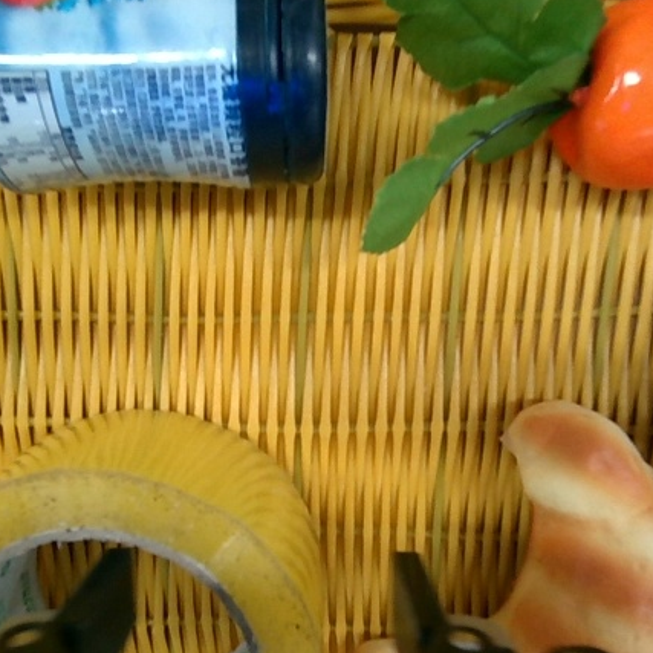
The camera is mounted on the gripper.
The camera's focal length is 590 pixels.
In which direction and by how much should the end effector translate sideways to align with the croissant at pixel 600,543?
right: 8.8 centimetres
